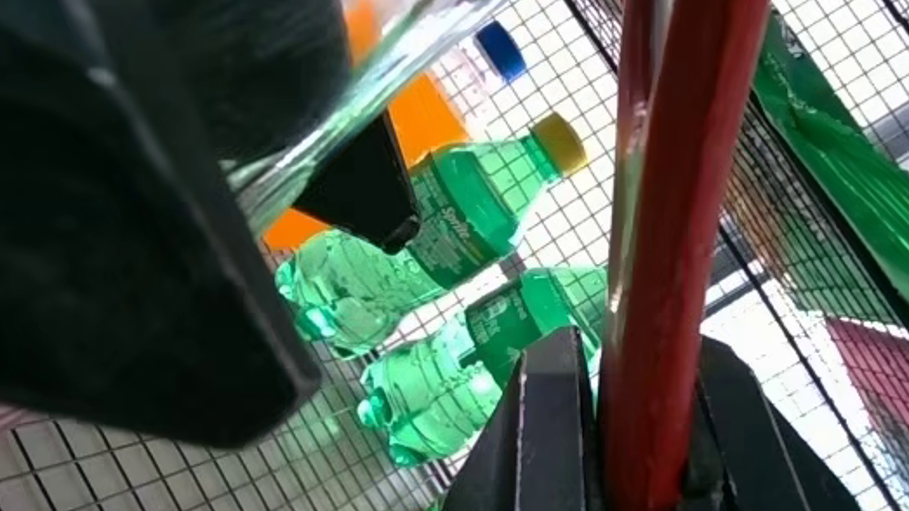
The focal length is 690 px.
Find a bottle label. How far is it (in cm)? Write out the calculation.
Position in the image: (501, 324)
Edge pixels: (476, 348), (536, 322)
Apparent size = sqrt((536 - 476)^2 + (348 - 322)^2) = 65 px
Actual size: about 3.3 cm
Distance from the camera = focal length * actual size / apparent size = 690 * 3.3 / 65 = 35.0 cm
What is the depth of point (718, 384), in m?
0.076
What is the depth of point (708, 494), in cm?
6.5
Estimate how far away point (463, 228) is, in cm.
31.5
